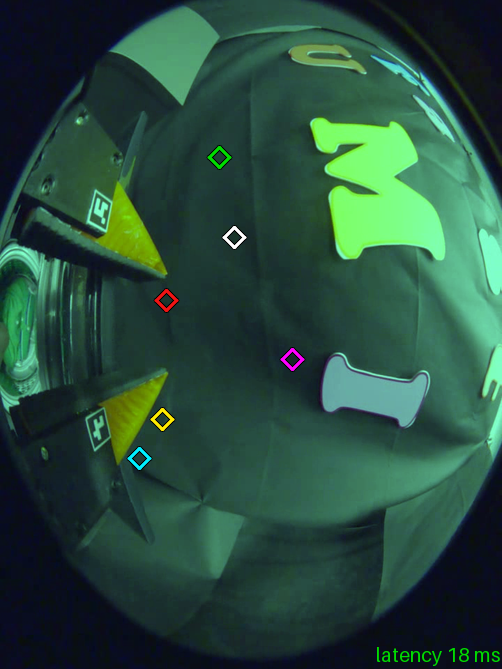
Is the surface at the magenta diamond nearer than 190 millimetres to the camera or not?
no
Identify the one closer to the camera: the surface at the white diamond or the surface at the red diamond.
surface at the white diamond
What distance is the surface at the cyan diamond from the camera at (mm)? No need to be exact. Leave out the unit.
508
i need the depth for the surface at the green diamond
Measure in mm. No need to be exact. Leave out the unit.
428
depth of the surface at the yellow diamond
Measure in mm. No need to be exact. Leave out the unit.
569
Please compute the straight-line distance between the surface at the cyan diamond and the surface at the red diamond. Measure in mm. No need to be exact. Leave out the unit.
479
